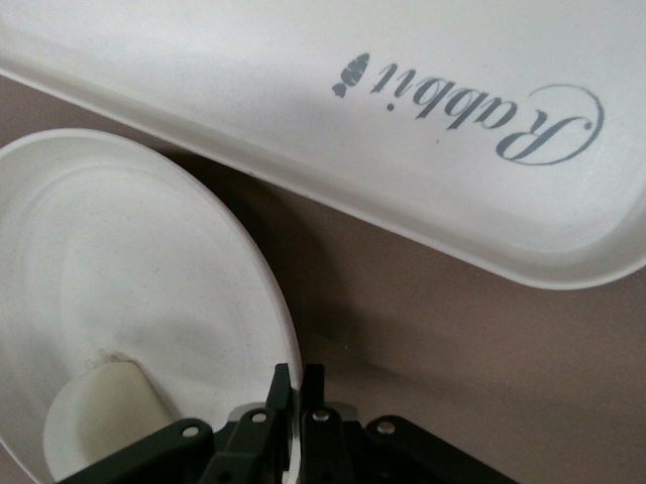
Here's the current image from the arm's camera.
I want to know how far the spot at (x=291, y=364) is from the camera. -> 14.5 cm.
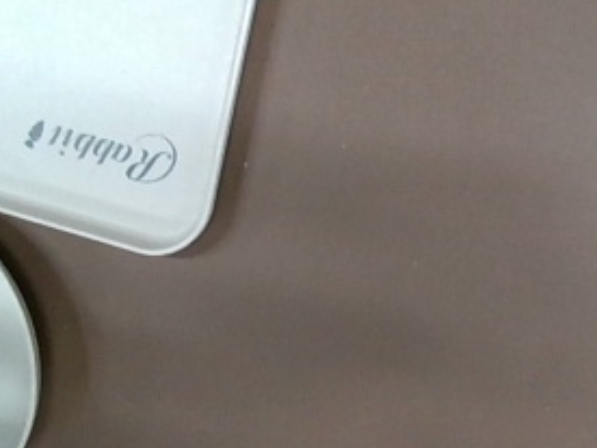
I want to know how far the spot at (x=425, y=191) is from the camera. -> 43.3 cm.
